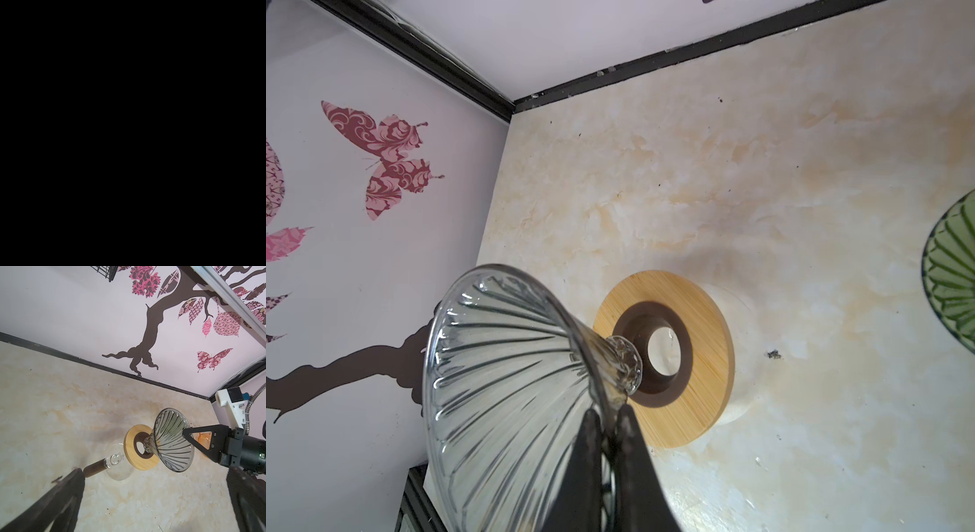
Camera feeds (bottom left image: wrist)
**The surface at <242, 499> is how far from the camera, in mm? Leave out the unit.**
74

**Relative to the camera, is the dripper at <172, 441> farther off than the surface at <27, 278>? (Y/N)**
N

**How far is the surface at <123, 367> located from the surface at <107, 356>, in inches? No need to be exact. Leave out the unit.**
3

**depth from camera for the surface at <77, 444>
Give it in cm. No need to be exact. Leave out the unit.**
42

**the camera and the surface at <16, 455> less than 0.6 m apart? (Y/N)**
Y

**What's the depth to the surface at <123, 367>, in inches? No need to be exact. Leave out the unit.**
25

